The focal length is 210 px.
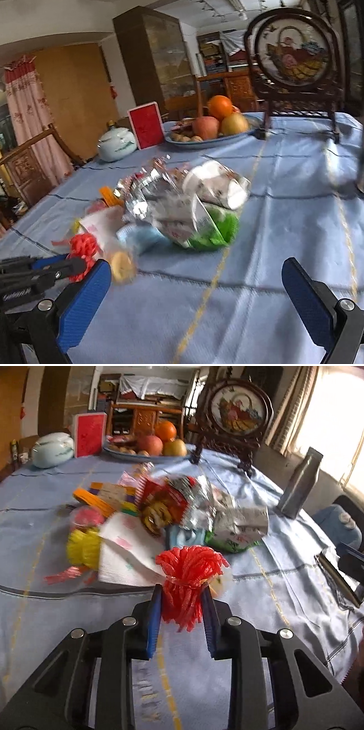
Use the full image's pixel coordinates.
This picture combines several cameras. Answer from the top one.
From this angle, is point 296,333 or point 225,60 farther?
point 225,60

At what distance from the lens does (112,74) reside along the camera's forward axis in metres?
2.451

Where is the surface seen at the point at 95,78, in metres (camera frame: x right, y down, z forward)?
(-1.093, -1.313, 2.284)

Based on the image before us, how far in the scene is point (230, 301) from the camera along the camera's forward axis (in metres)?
0.175

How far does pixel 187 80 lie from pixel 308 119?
2.999 meters

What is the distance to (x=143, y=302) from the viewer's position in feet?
0.651

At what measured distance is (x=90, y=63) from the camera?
2172 millimetres

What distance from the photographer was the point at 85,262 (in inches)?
8.12

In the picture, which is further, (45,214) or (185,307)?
(45,214)

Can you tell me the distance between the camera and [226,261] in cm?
22.2

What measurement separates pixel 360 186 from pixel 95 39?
296.1 centimetres

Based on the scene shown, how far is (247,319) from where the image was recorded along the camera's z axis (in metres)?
0.152

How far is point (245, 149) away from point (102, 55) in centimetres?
275.5

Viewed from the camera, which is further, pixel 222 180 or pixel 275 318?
pixel 222 180

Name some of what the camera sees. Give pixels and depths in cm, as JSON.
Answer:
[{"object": "pale lidded pot", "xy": [114, 143], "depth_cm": 64.6}, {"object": "wooden chair", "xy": [24, 170], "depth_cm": 86.8}, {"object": "red box", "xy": [146, 125], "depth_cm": 67.6}, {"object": "fruit plate", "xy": [213, 128], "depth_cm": 57.2}, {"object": "framed round screen", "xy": [296, 56], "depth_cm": 41.7}, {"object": "green packet", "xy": [213, 228], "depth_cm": 22.1}]

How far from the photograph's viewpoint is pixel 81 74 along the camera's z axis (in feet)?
6.837

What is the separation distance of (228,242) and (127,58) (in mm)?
2735

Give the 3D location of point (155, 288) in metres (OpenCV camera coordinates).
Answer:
(-0.031, 0.116, 0.213)
